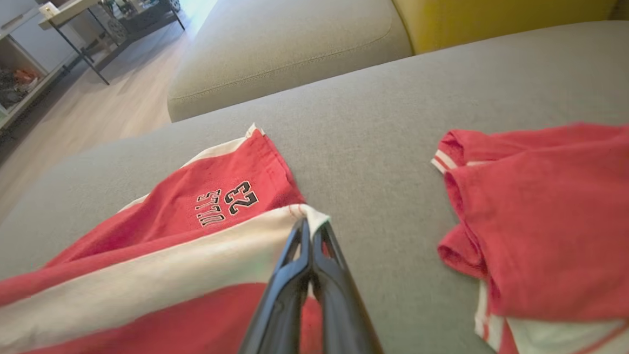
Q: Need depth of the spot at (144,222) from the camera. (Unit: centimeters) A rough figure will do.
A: 28 cm
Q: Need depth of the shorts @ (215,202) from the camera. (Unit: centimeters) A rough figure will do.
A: 27 cm
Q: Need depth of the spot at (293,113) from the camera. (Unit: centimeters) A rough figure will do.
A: 36 cm
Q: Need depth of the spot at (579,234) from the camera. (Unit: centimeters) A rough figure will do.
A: 16 cm
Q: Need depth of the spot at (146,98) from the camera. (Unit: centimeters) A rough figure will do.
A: 156 cm
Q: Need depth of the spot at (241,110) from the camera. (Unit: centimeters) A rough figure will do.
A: 41 cm
